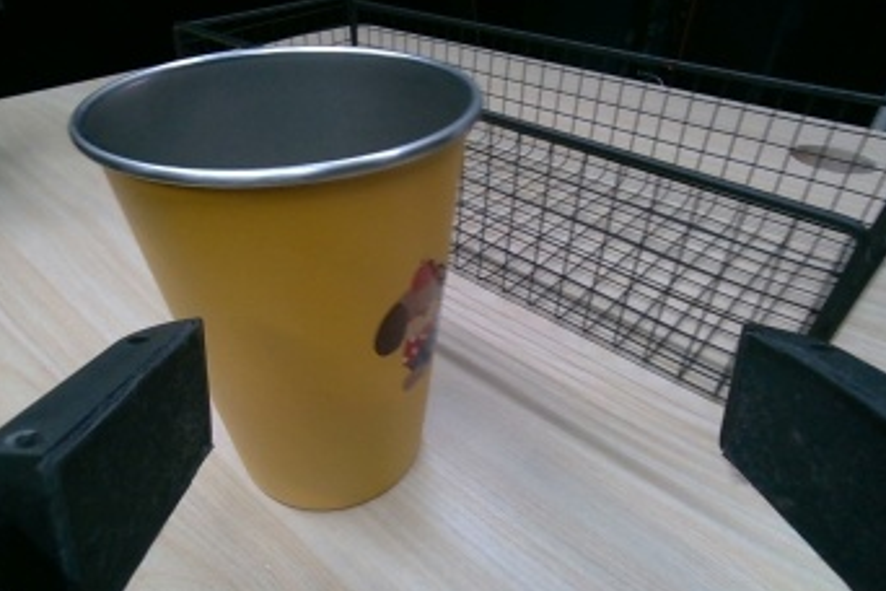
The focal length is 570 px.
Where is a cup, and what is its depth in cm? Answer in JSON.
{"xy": [278, 151], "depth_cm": 16.4}
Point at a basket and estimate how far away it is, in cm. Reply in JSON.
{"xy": [742, 231], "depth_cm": 29.2}
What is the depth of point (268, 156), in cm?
16.4
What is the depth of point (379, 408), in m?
0.141
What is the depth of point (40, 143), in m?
0.397
